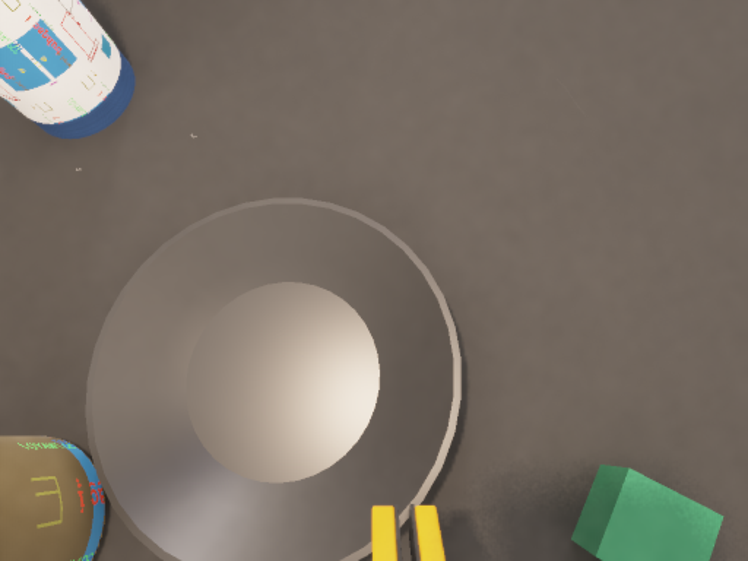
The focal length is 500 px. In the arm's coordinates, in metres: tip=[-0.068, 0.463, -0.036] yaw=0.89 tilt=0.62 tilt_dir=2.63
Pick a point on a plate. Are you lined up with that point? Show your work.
Plate: at (272, 386)
Going straight down, the gripper lands at: (410, 500)
Error right in the image ≈ -0.064 m
Error up in the image ≈ 0.046 m
Image right, in the arm's axes = (cos(yaw), sin(yaw)) = (cos(0.89), sin(0.89)) = (0.629, 0.777)
Image up, in the arm's axes = (-sin(yaw), cos(yaw)) = (-0.777, 0.629)
Move = error right × image right + error up × image up = -0.064 × (0.629, 0.777) + 0.046 × (-0.777, 0.629) = (-0.076, -0.021) m
Goal = tip + move = (-0.068, 0.463) + (-0.076, -0.021) = (-0.144, 0.442) m
Length of the move = √((-0.076)² + (-0.021)²) = 0.079 m
Lined up (within 0.02 m)? 0.079 ≥ 0.02, so no
